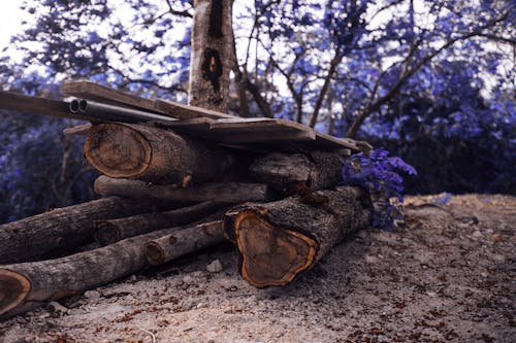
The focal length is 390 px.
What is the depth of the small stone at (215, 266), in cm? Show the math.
Edges: (206, 267), (222, 267)
Real size ≈ 14.0 cm
Size in the image = 222 − 206 = 16 px
Distance from the camera = focal length × real size ÷ size in the image = 390 × 14.0 ÷ 16 = 341.2 cm
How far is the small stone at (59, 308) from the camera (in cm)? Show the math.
Edges: (49, 302), (67, 312)
Real size ≈ 13.2 cm
Size in the image = √((67 − 49)² + (312 − 302)²) = 21 px
Distance from the camera = focal length × real size ÷ size in the image = 390 × 13.2 ÷ 21 = 245.1 cm
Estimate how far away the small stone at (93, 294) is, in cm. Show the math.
Edges: (83, 295), (100, 294)
Real size ≈ 11.9 cm
Size in the image = √((100 − 83)² + (295 − 294)²) = 17 px
Distance from the camera = focal length × real size ÷ size in the image = 390 × 11.9 ÷ 17 = 273.0 cm
